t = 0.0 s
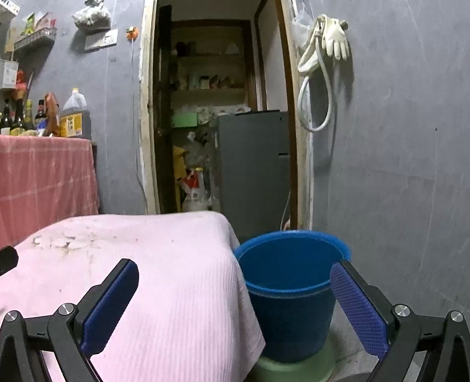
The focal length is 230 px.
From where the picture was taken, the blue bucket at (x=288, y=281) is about 0.616 meters away.
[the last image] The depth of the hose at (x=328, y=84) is 0.841 meters.
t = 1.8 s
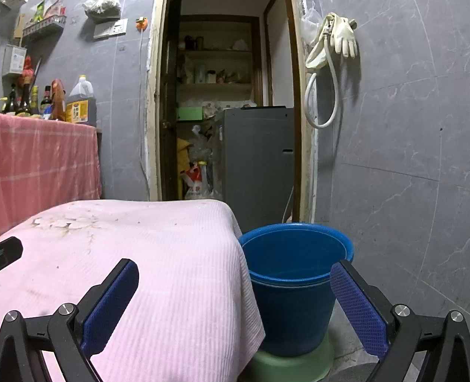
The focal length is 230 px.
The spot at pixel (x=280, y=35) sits 1.583 meters from the camera.
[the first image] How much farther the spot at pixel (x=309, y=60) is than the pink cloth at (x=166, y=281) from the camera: 0.579 meters.
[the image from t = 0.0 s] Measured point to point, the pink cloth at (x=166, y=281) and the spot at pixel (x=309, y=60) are 0.970 meters apart.
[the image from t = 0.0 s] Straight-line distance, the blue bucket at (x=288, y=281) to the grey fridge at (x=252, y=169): 0.853 meters.
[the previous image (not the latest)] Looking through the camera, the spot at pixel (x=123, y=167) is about 0.897 meters away.
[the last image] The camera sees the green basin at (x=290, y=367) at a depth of 0.424 meters.
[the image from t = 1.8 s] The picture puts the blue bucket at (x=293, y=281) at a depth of 0.350 meters.
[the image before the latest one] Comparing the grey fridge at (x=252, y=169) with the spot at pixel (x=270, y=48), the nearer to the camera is the grey fridge at (x=252, y=169).
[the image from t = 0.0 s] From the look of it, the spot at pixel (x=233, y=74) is 2.121 meters from the camera.
